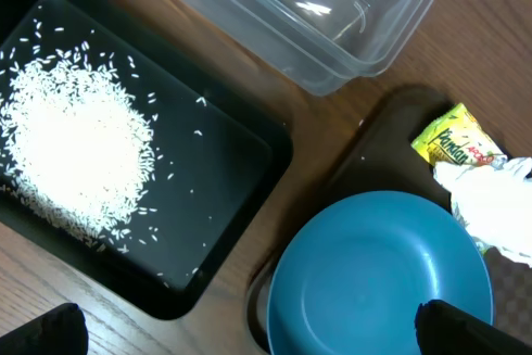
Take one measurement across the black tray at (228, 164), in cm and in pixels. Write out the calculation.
Actual span ≈ 20.6 cm
Opposite edges: (25, 235), (151, 32)
Span in pixels = √((151 − 25)² + (235 − 32)²) = 239 px
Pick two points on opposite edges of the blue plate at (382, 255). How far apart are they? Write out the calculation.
Actual span ≈ 19.6 cm
Opposite edges: (270, 291), (490, 289)
Span in pixels = √((490 − 270)² + (291 − 289)²) = 220 px
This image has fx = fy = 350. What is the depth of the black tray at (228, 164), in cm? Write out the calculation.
Distance from the camera = focal length × actual span ÷ span in pixels = 350 × 20.6 ÷ 239 = 30.2 cm
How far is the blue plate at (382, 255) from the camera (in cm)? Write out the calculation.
Distance from the camera = focal length × actual span ÷ span in pixels = 350 × 19.6 ÷ 220 = 31.2 cm
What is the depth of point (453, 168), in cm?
33.6
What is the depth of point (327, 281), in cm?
33.1
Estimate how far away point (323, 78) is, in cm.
30.5
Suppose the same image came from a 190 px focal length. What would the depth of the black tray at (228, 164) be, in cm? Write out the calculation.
Distance from the camera = focal length × actual span ÷ span in pixels = 190 × 20.6 ÷ 239 = 16.4 cm
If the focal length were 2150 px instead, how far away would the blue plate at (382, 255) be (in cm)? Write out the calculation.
Distance from the camera = focal length × actual span ÷ span in pixels = 2150 × 19.6 ÷ 220 = 191.5 cm
